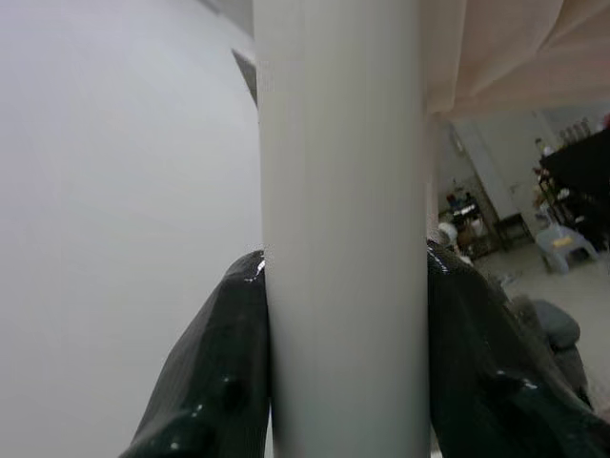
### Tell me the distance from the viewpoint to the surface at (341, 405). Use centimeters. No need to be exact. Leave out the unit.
7

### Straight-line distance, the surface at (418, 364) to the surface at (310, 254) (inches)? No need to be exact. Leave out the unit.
1

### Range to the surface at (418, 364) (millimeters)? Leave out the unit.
71

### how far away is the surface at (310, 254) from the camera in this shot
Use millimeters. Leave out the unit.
67

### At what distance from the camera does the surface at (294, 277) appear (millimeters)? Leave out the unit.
68

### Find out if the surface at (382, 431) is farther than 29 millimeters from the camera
yep

